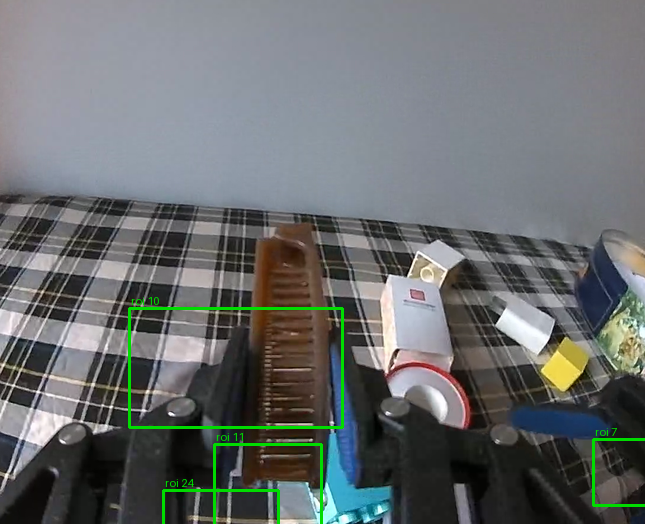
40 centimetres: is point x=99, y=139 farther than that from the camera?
Nope

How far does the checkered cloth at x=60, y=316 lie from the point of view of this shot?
19.4 centimetres

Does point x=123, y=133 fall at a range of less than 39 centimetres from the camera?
Yep

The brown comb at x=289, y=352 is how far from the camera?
11.5 centimetres

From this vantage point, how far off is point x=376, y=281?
29.6 centimetres

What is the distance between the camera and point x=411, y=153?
34.8 centimetres

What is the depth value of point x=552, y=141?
35.8 centimetres

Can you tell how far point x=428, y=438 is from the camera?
7.5 centimetres

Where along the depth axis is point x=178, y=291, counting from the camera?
24.1 centimetres

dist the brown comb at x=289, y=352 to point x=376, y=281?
19.0 centimetres

